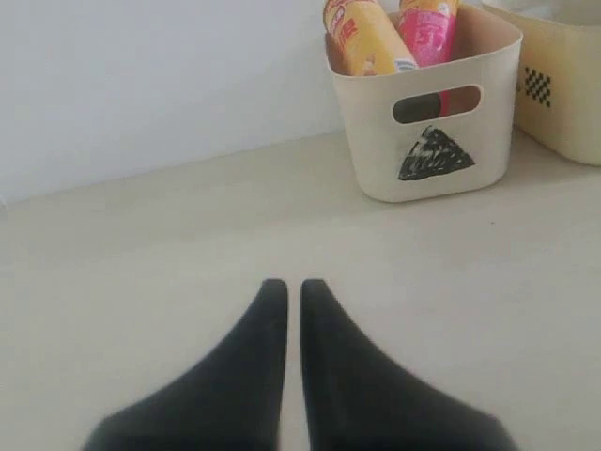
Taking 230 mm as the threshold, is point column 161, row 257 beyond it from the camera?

Yes.

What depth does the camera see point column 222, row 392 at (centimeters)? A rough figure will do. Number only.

6

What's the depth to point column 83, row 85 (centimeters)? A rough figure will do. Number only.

62

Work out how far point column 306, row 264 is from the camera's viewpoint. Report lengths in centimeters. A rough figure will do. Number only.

43

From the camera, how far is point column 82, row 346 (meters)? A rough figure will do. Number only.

0.41

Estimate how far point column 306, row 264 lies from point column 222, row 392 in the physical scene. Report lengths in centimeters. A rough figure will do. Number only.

37

